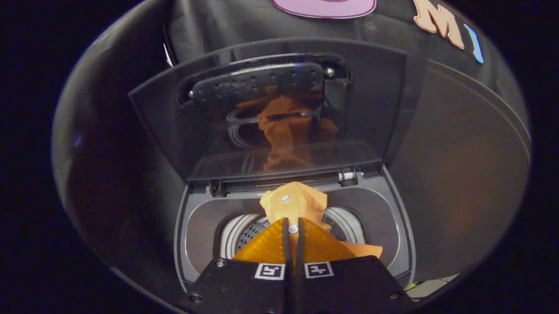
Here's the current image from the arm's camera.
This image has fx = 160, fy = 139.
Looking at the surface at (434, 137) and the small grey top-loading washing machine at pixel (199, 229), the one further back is the small grey top-loading washing machine at pixel (199, 229).
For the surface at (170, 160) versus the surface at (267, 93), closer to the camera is the surface at (267, 93).
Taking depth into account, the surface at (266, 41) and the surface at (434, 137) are 24 cm apart.
